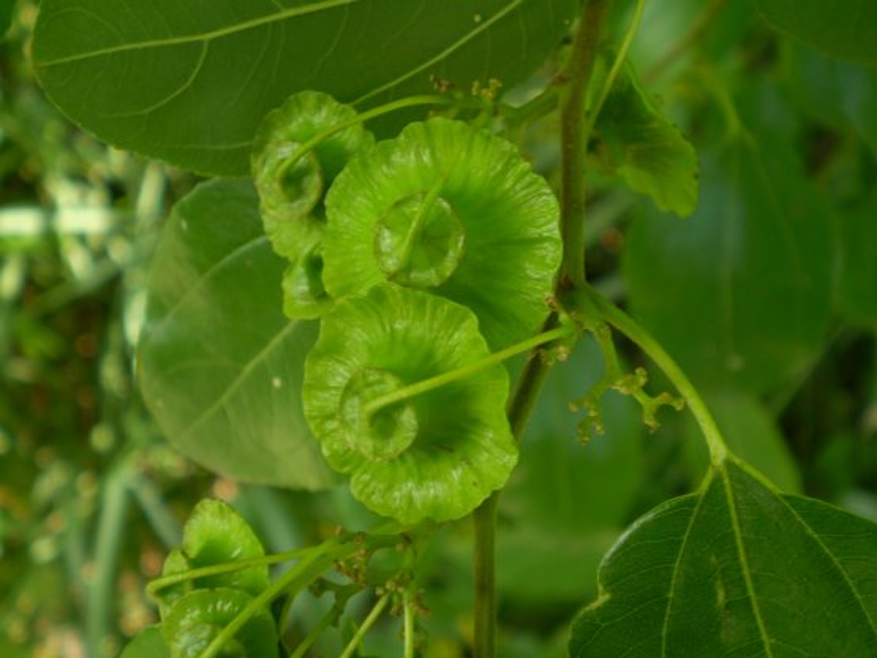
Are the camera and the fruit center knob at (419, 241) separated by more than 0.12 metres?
Yep
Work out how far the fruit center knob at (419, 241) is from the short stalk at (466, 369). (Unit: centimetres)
1.2 centimetres
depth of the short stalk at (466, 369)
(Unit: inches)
6.1 inches
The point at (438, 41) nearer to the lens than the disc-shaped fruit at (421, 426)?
Nope
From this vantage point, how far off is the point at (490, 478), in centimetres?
15.8 centimetres
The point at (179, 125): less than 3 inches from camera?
Nope
